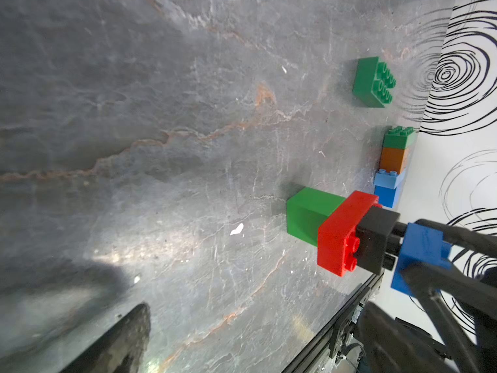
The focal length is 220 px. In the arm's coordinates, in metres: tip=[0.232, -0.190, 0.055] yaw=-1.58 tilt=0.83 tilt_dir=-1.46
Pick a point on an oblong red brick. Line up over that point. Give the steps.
Oblong red brick: pixel (341, 236)
Going straight down, the gripper lands at: (192, 261)
Error right in the picture ≈ 0.075 m
Error up in the picture ≈ 0.004 m
Picture right, in the arm's axes = (cos(yaw), sin(yaw)) = (cos(-1.58), sin(-1.58)) = (-0.009, -1.000)
Picture up, in the arm's axes = (-sin(yaw), cos(yaw)) = (1.000, -0.009)
Move = error right × picture right + error up × picture up = 0.075 × (-0.009, -1.000) + 0.004 × (1.000, -0.009) = (0.003, -0.075) m
New position = tip + move = (0.232, -0.190) + (0.003, -0.075) = (0.235, -0.265) m
Length of the move = √(0.003² + (-0.075)²) = 0.075 m
Lined up before the move (within 0.02 m)? 0.075 ≥ 0.02, so no
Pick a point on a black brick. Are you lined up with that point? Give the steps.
Black brick: pixel (375, 239)
Going straight down, the gripper lands at: (192, 261)
Error right in the picture ≈ 0.090 m
Error up in the picture ≈ 0.001 m
Picture right, in the arm's axes = (cos(yaw), sin(yaw)) = (cos(-1.58), sin(-1.58)) = (-0.009, -1.000)
Picture up, in the arm's axes = (-sin(yaw), cos(yaw)) = (1.000, -0.009)
Move = error right × picture right + error up × picture up = 0.090 × (-0.009, -1.000) + 0.001 × (1.000, -0.009) = (0.000, -0.090) m
New position = tip + move = (0.232, -0.190) + (0.000, -0.090) = (0.232, -0.280) m
Length of the move = √(0.000² + (-0.090)²) = 0.090 m
Lined up (within 0.02 m)? 0.090 ≥ 0.02, so no
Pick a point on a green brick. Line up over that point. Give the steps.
Green brick: pixel (306, 213)
Going straight down, the gripper lands at: (192, 261)
Error right in the picture ≈ 0.091 m
Error up in the picture ≈ 0.000 m
Picture right, in the arm's axes = (cos(yaw), sin(yaw)) = (cos(-1.58), sin(-1.58)) = (-0.009, -1.000)
Picture up, in the arm's axes = (-sin(yaw), cos(yaw)) = (1.000, -0.009)
Move = error right × picture right + error up × picture up = 0.091 × (-0.009, -1.000) + 0.000 × (1.000, -0.009) = (-0.001, -0.091) m
New position = tip + move = (0.232, -0.190) + (-0.001, -0.091) = (0.231, -0.281) m
Length of the move = √((-0.001)² + (-0.091)²) = 0.091 m
Lined up before the move (within 0.02 m)? 0.091 ≥ 0.02, so no
